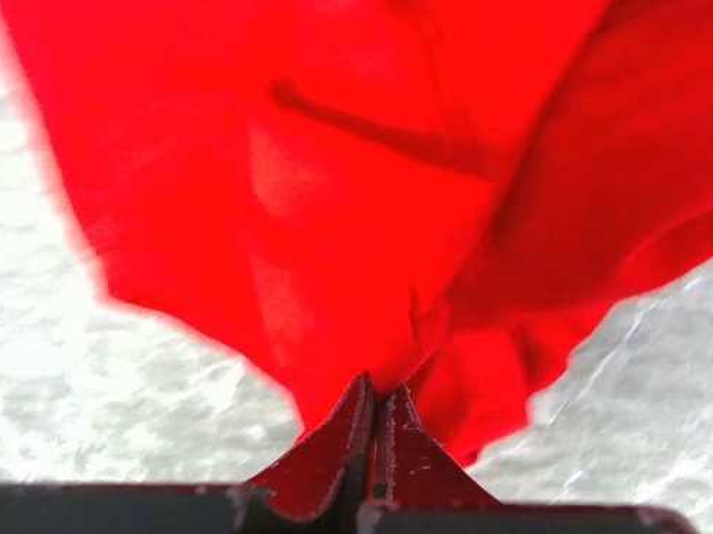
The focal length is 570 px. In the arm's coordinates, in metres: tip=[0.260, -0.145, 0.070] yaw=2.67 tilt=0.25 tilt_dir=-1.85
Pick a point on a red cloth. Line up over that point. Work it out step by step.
Red cloth: pixel (399, 177)
Where the gripper would land: (387, 360)
Offset right in the picture ~ 0.001 m
Offset up in the picture ~ 0.043 m
Picture right, in the arm's axes = (cos(yaw), sin(yaw)) = (cos(2.67), sin(2.67)) = (-0.891, 0.454)
Picture up, in the arm's axes = (-sin(yaw), cos(yaw)) = (-0.454, -0.891)
Move = offset right * picture right + offset up * picture up = 0.001 * (-0.891, 0.454) + 0.043 * (-0.454, -0.891) = (-0.020, -0.038) m
New position = tip + move = (0.260, -0.145) + (-0.020, -0.038) = (0.240, -0.183) m
Distance to move = sqrt((-0.020)**2 + (-0.038)**2) = 0.043 m
Lined up before moving (within 0.02 m)? 0.043 >= 0.02, so no
